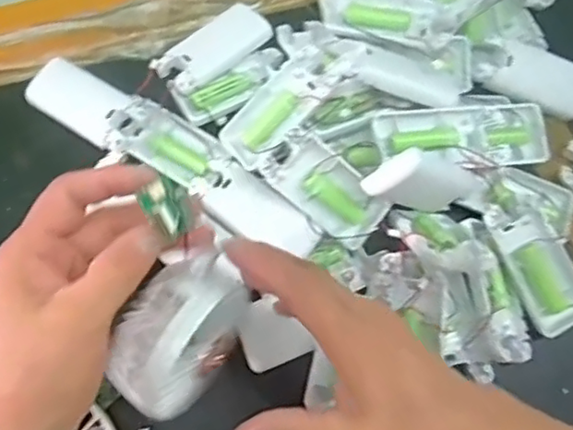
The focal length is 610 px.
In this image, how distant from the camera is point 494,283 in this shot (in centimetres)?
44.6

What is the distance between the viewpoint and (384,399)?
29.3cm

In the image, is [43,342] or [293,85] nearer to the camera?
[43,342]

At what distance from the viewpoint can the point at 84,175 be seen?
0.900 ft

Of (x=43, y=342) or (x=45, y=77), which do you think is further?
(x=45, y=77)

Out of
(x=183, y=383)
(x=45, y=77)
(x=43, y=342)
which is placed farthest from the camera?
(x=45, y=77)

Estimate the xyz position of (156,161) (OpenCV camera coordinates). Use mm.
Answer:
(-98, -40, 437)

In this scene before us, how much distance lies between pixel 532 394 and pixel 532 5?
0.314m

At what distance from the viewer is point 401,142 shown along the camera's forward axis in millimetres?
438

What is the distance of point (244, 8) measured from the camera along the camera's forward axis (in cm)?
48.1

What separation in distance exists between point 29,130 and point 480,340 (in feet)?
1.157

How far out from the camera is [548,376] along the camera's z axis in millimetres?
455

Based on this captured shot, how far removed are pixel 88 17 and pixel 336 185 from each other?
9.24 inches

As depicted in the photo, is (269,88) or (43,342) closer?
(43,342)

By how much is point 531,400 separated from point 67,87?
1.294 ft

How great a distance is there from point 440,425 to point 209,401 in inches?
6.93

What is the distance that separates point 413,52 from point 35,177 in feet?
0.971

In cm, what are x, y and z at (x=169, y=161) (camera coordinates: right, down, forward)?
(-8.9, -4.0, 43.9)

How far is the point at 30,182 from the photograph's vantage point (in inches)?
16.55

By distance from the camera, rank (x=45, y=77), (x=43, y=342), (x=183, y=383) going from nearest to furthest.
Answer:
(x=43, y=342) < (x=183, y=383) < (x=45, y=77)

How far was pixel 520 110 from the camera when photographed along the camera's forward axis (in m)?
0.484

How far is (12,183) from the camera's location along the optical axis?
1.375 ft

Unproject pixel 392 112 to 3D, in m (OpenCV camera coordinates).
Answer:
(0.074, -0.076, 0.452)
